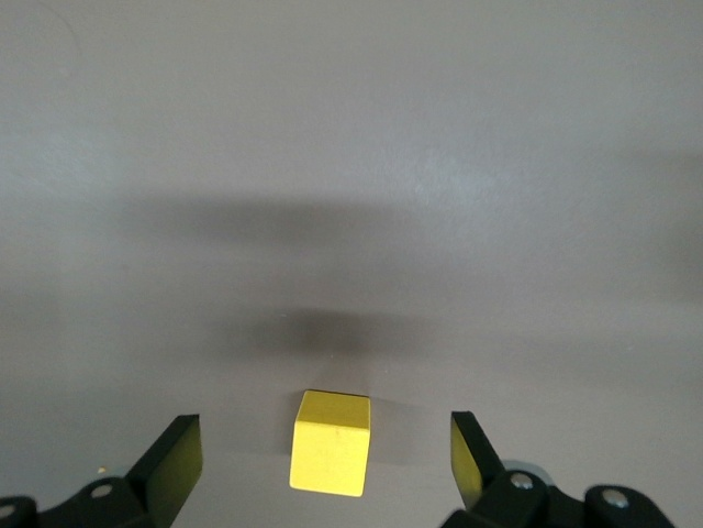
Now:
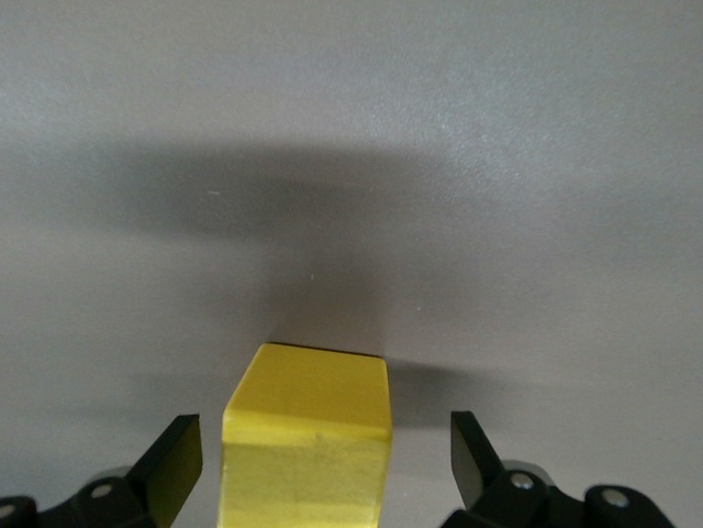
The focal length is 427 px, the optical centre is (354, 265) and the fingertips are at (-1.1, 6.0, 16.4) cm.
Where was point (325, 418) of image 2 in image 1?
[340, 424]
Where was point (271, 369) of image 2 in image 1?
[313, 402]
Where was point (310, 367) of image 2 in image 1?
[331, 402]
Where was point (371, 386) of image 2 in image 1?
[362, 411]
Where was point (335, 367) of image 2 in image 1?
[344, 402]
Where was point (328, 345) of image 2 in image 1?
[340, 391]
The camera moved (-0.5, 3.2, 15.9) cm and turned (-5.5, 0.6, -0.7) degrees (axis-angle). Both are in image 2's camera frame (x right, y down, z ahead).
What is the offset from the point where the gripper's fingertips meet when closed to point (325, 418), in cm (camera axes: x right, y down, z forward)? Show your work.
Match in image 1: (340, 424)
Lens distortion: small, but the parallax is too slight for a reliable depth
Depth ≈ 12.4 cm
Right of the camera = (x − centre x) × depth / focal length = (325 − 354) × 12.4 / 427 = -0.8 cm
Down from the camera = (y − centre y) × depth / focal length = (418 − 265) × 12.4 / 427 = 4.4 cm
From the fingertips = (right, down, depth) − fingertips = (-0.8, 4.4, 12.4) − (-1.1, 6.0, 16.4) = (0.3, -1.6, -4.0) cm
Between the fingers? no
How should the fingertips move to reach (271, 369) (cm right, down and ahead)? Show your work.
Match in image 1: (313, 402)
Lens distortion: small
Without the rotation = (313, 402) rotated by (5.5, -0.6, 0.7) degrees = (308, 358)
Parallax in x = 308 − 271 = 37 px
Pixels from centre = 308 − 354 = -46 px
Depth = (focal length × move right − pixels from centre × move ahead) / parallax = (427 × (-0.5) − (-46) × 15.9) / 37 = (-213.5 − (-731.4)) / 37 = 517.9 / 37 = 14.0 cm
Right of the camera = (x − centre x) × depth / focal length = (271 − 354) × 14.0 / 427 = -2.7 cm
Down from the camera = (y − centre y) × depth / focal length = (369 − 265) × 14.0 / 427 = 3.4 cm
From the fingertips = (right, down, depth) − fingertips = (-2.7, 3.4, 14.0) − (-1.1, 6.0, 16.4) = (-1.6, -2.6, -2.4) cm
Between the fingers? no
